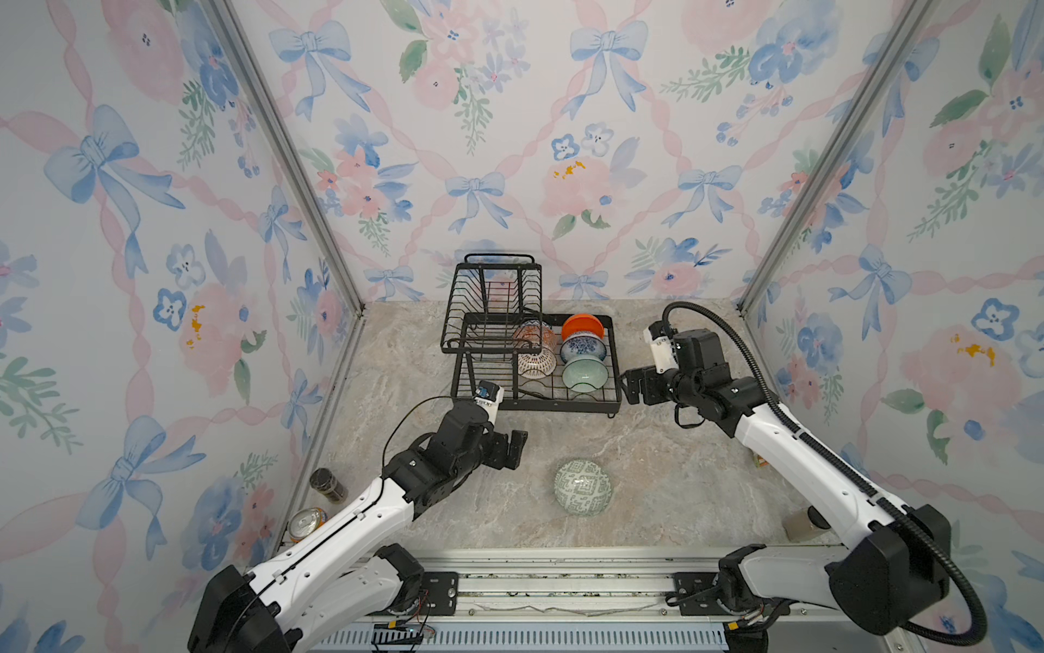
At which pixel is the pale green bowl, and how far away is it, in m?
(585, 374), 1.007 m
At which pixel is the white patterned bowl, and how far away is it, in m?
(540, 365), 1.058 m
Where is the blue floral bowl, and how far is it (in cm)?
(582, 344), 107.3 cm
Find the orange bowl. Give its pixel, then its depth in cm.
(579, 323), 107.3 cm
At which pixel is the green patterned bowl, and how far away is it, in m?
(583, 488), 0.873 m
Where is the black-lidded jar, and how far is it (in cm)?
(795, 528), 82.0 cm
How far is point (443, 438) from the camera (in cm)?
59.3
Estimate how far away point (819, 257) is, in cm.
96.5
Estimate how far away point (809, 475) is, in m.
0.471
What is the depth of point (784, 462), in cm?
50.3
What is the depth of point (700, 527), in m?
0.835
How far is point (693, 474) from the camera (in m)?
0.908
